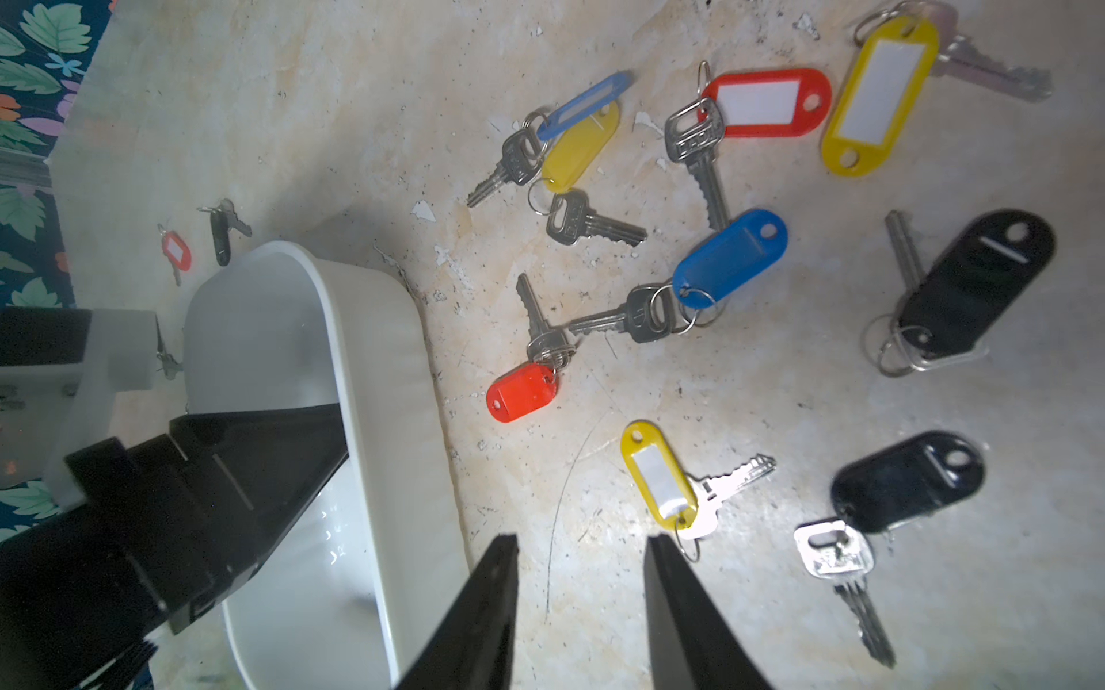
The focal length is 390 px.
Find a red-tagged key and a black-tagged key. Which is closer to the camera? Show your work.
Red-tagged key: at (524, 391), depth ≈ 20.8 cm
Black-tagged key: at (991, 262), depth ≈ 12.7 cm
Comparison: 12.7 < 20.8
Closer to the camera: black-tagged key
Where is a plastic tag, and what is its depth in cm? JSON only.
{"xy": [746, 248], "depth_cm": 15.5}
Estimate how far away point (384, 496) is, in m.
0.18
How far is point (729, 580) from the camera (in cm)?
17.0
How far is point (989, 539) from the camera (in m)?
0.13
